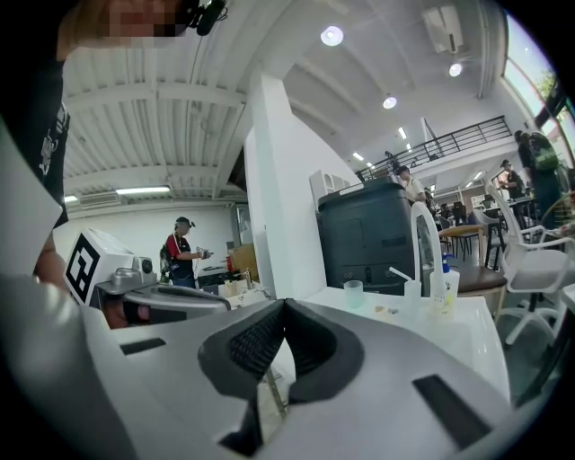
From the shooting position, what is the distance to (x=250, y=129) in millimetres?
1574

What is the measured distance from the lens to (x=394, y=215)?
56.7cm

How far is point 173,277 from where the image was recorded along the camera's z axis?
1.305 metres

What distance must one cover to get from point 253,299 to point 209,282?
90.6cm

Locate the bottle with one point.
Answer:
(448, 287)

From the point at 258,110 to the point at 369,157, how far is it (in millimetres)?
6098

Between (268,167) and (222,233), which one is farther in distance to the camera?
(222,233)

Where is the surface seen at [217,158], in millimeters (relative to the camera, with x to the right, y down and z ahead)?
(-1375, -1426, 2313)

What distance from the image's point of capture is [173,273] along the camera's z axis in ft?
4.266

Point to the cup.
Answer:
[355,294]

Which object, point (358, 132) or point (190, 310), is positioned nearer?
point (190, 310)

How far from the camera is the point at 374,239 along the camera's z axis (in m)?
0.629

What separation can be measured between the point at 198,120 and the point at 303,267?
2277 mm

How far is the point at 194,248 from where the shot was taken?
3.328 metres

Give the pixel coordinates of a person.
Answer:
(181, 252)

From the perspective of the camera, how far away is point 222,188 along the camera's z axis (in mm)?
3033

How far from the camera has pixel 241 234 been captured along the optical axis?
2.400 metres

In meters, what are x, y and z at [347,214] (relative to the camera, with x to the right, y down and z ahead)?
(0.332, -0.094, 0.721)

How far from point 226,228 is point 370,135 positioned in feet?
21.020

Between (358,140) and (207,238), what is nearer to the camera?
(207,238)
